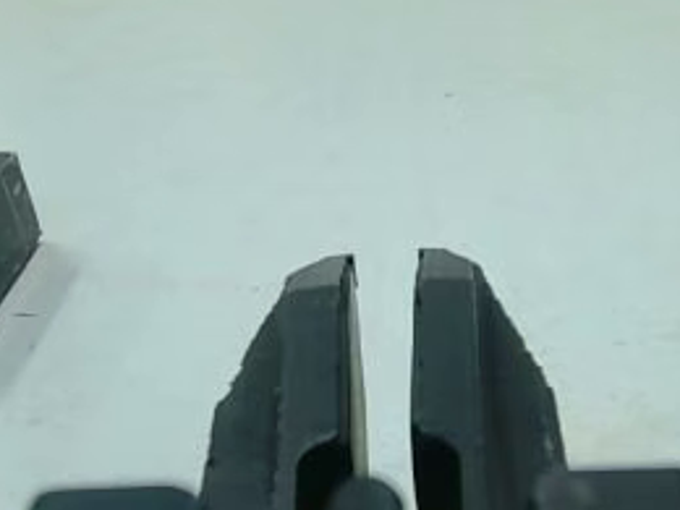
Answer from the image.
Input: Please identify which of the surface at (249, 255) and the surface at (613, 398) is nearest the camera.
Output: surface at (613, 398)
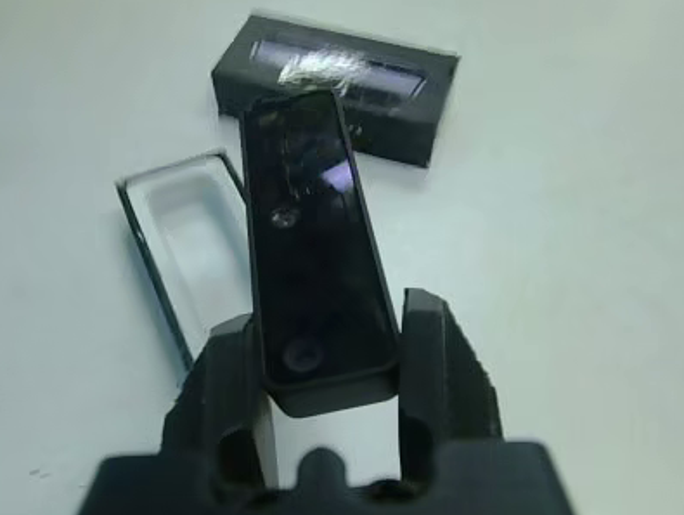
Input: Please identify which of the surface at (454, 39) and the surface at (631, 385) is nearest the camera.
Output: surface at (631, 385)
